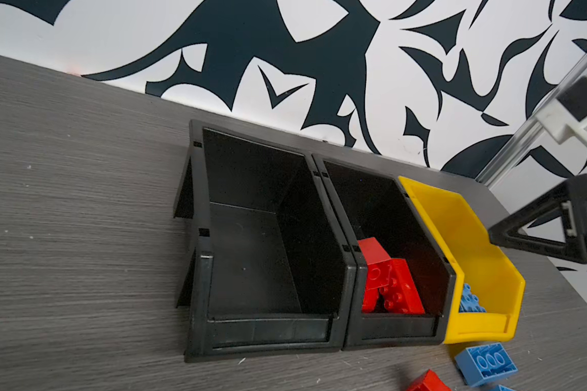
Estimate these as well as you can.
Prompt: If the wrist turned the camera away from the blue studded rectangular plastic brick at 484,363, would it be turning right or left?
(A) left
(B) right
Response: A

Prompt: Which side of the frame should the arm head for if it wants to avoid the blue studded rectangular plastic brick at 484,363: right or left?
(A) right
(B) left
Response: B

